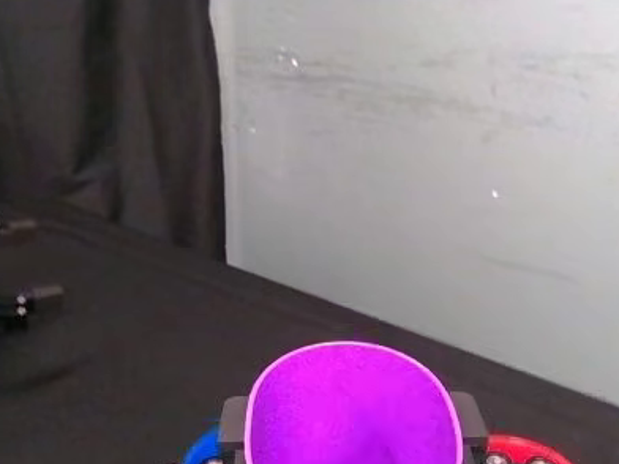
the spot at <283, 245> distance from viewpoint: 101.8 cm
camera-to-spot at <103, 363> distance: 49.9 cm
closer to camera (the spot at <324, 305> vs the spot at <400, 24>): The spot at <324, 305>
